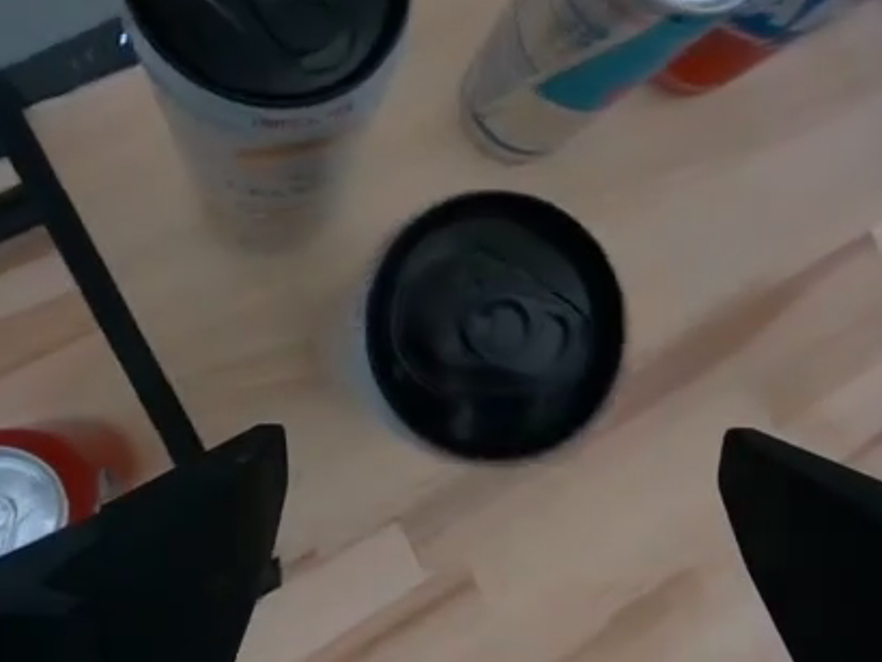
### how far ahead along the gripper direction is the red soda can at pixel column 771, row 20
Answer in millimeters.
181 millimeters

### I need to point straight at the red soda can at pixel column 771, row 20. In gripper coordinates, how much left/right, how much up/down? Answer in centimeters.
10.7 centimeters to the right, 7.9 centimeters up

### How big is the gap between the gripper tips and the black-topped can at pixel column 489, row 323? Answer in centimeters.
3.5 centimeters

